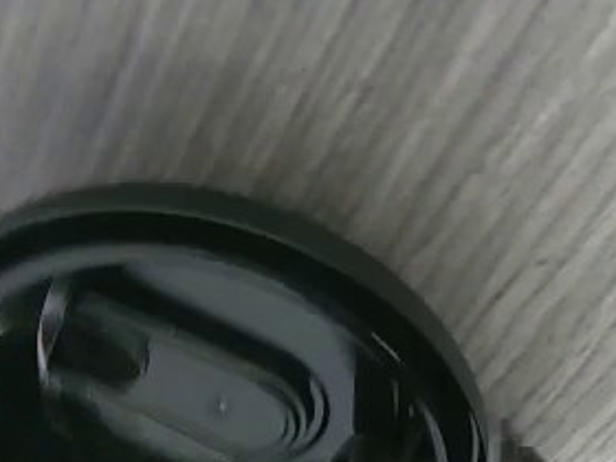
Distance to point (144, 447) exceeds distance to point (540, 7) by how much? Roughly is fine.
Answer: 4 centimeters.
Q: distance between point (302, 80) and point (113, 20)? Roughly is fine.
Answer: 3 centimeters.
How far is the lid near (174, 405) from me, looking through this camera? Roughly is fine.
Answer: 14 centimeters.
